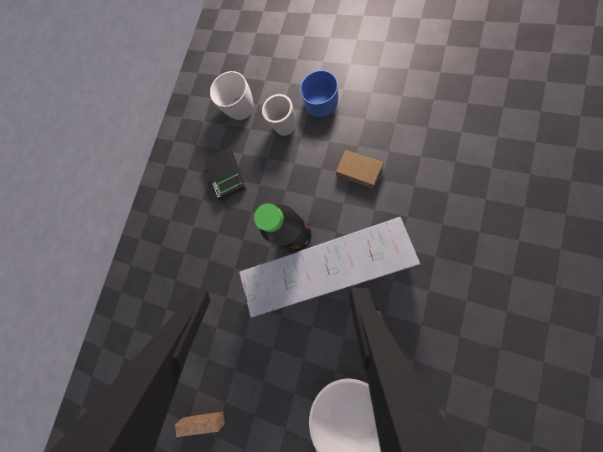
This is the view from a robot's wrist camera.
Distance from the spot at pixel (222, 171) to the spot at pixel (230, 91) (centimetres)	15 cm
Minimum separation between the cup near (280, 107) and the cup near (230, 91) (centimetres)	4 cm
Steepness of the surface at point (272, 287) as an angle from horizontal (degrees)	0°
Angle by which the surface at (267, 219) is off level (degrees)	0°
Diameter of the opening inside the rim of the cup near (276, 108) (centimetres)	4 cm
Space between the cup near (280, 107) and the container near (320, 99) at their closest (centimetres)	2 cm
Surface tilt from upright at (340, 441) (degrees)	52°
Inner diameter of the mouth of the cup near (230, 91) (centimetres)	6 cm
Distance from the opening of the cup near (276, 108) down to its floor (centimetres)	5 cm
